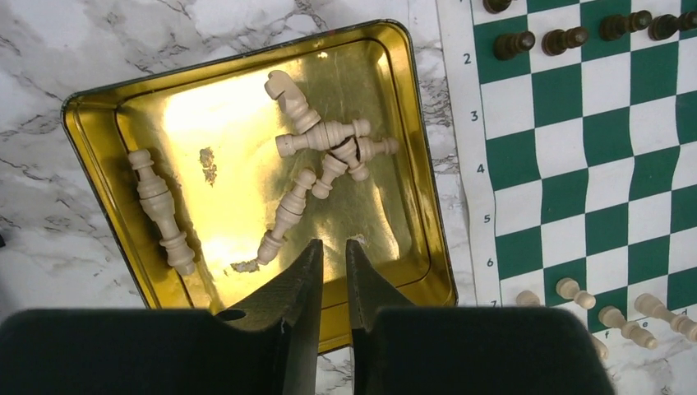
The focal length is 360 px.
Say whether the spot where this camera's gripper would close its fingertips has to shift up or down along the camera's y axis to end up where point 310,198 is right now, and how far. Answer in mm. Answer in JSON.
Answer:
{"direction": "up", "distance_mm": 21}

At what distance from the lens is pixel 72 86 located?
0.205 meters

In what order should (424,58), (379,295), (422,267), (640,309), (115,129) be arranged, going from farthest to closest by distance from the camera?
(640,309) → (422,267) → (424,58) → (115,129) → (379,295)

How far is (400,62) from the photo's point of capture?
0.648 feet

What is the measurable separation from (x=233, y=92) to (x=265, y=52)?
0.057 meters

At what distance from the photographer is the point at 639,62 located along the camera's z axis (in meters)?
0.246

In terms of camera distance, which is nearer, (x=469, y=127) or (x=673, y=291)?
(x=469, y=127)

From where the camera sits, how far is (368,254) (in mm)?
253

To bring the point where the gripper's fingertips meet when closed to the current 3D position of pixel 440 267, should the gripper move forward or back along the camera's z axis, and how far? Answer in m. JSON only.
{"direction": "forward", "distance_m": 0.078}

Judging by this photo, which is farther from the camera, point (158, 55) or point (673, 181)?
point (673, 181)

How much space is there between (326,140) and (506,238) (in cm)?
15.5

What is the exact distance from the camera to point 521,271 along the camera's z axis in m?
0.275

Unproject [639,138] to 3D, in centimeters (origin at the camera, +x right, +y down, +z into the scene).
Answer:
(21.2, -4.6, 26.0)

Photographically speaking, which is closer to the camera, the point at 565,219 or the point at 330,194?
the point at 330,194

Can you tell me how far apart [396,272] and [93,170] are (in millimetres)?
192

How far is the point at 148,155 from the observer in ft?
0.675

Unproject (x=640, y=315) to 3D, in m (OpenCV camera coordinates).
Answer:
(0.249, 0.098, 0.303)

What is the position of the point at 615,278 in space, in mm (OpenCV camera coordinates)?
(216, 63, 290)

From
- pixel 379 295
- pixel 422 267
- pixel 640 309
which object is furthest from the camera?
pixel 640 309

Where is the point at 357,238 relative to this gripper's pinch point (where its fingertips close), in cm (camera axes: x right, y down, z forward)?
(1.1, 0.7, 9.9)

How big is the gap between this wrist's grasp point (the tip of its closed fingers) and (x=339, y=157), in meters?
0.084

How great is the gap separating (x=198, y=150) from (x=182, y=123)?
1.8cm

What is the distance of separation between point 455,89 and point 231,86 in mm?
142

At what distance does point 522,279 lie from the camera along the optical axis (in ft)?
0.910

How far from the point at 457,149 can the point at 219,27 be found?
0.552 ft

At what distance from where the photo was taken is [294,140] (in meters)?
0.215

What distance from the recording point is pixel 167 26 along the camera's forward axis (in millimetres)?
204
